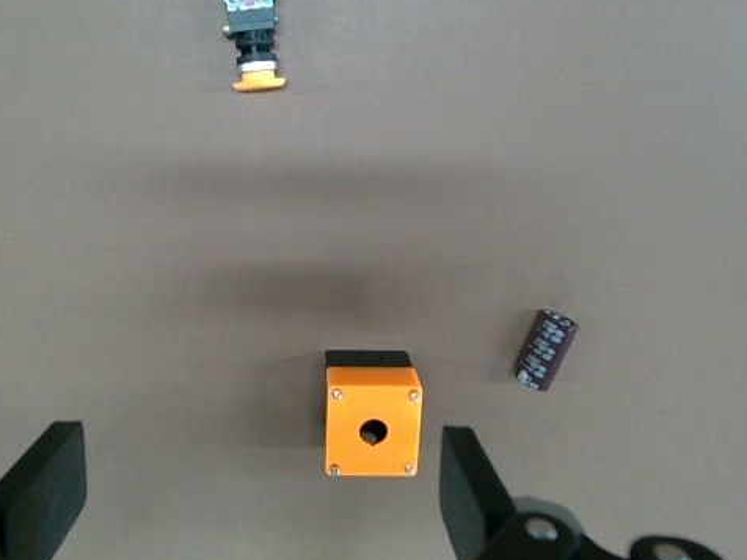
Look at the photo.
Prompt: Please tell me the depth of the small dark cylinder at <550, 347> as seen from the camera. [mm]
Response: 492

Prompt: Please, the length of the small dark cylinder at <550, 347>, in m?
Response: 0.066

